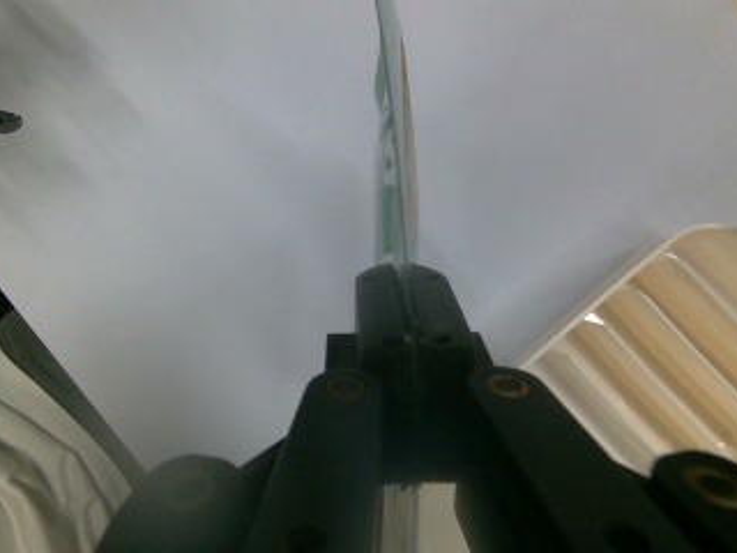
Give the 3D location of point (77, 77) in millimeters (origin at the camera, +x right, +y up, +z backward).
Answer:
(-214, 146, -359)

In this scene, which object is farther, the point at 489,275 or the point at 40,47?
the point at 40,47

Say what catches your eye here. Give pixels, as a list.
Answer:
- pouch (392,139)

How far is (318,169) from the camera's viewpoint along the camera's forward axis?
338 millimetres

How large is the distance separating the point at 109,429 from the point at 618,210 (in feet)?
1.549

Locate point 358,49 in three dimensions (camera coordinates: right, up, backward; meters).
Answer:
(-0.007, 0.151, -0.333)

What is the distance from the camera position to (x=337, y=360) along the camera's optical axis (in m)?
0.093

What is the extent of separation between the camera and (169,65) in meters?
0.349

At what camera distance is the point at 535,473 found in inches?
2.19

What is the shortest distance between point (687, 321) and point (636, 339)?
0.028 meters

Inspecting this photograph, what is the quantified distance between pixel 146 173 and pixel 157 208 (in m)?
0.026

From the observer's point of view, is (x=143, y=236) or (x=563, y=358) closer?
(x=563, y=358)

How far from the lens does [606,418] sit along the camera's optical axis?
317 mm

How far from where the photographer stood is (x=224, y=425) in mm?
352

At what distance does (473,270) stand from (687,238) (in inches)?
4.70

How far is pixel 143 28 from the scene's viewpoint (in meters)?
0.351

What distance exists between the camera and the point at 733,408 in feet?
0.955
